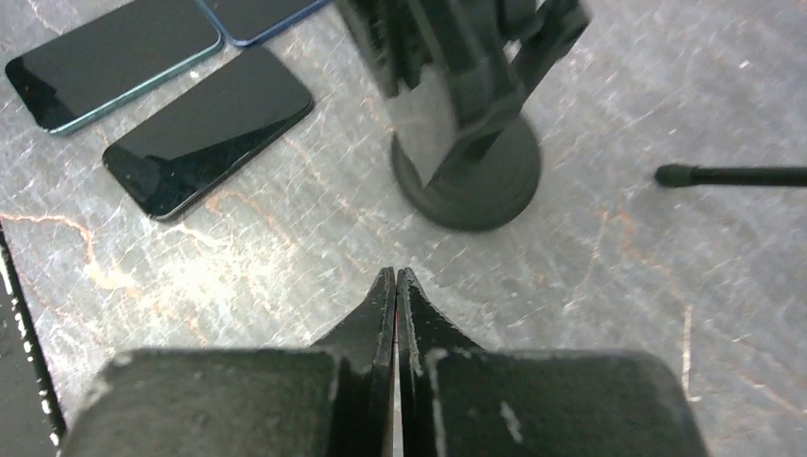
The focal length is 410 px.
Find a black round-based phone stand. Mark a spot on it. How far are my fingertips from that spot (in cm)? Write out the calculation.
Where the fingertips would meet: pixel (397, 276), depth ≈ 15.0 cm
Black round-based phone stand: pixel (480, 192), depth ≈ 29.5 cm
Ahead = object depth - fingertip depth = 29.5 - 15.0 = 14.5 cm
Right of the fingertips ≈ 5.8 cm
Down from the fingertips ≈ -4.3 cm
Distance = √(ahead² + right² + down²) = √(14.5² + 5.8² + (-4.3)²) = 16.2 cm
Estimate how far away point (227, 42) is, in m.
0.326
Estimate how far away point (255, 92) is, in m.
0.312
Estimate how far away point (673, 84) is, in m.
0.339
